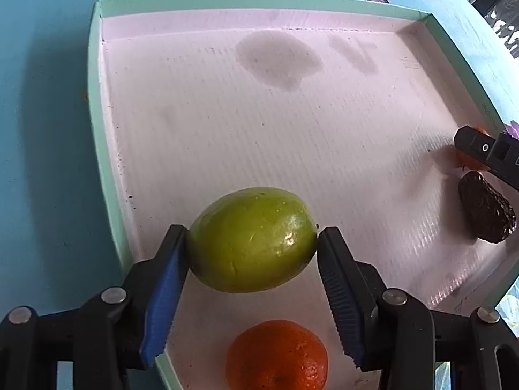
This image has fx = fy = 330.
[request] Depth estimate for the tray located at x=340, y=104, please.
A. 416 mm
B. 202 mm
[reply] B. 202 mm
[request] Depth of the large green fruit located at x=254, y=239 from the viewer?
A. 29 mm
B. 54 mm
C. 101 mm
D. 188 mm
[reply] C. 101 mm
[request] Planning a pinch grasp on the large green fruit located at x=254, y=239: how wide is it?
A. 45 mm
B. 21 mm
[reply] A. 45 mm
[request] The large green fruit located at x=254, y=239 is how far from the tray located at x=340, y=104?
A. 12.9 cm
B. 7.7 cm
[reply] A. 12.9 cm
